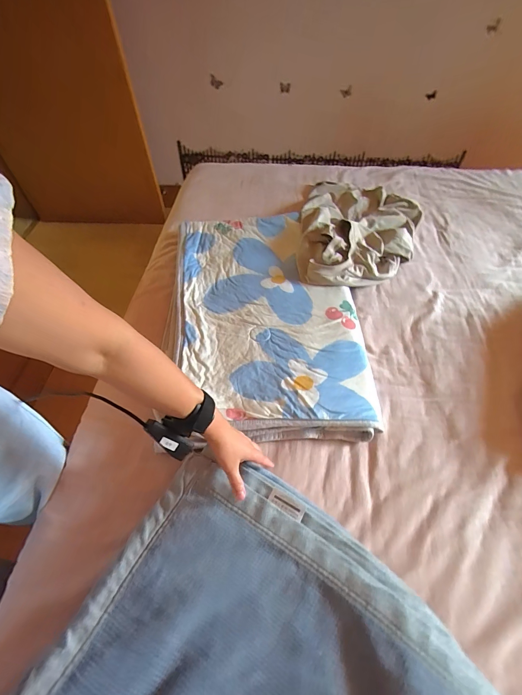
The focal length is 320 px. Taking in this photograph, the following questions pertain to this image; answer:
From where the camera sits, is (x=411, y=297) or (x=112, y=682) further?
(x=411, y=297)

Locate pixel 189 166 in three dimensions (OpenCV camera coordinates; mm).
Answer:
(-395, -996, 1783)

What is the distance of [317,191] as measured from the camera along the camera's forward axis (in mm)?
1118

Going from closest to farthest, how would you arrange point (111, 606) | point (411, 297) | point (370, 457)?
1. point (111, 606)
2. point (370, 457)
3. point (411, 297)

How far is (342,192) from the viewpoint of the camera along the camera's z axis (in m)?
1.074

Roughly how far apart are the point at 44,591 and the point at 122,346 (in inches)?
17.72

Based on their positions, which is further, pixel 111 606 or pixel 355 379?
pixel 355 379

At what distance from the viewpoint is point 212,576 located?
0.456 metres

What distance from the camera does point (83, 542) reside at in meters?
0.535

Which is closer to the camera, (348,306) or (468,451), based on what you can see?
(468,451)

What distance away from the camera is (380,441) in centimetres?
63.6

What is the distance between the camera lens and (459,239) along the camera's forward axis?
1.004 metres

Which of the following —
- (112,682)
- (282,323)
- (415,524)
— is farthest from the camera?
(282,323)

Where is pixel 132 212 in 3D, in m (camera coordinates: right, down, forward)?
(-0.751, -0.791, 1.895)

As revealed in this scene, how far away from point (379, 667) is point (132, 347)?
0.488 meters

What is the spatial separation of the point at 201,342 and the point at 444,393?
1.773 feet

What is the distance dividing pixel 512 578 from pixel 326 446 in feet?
1.114

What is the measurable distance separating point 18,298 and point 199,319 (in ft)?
1.690

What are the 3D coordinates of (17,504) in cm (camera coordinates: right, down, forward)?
(-40.2, 26.0, 53.5)

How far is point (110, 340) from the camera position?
1.120 feet

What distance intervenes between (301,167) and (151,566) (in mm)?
1390

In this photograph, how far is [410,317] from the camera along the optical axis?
2.659 feet

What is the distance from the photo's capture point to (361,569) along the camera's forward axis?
1.531ft
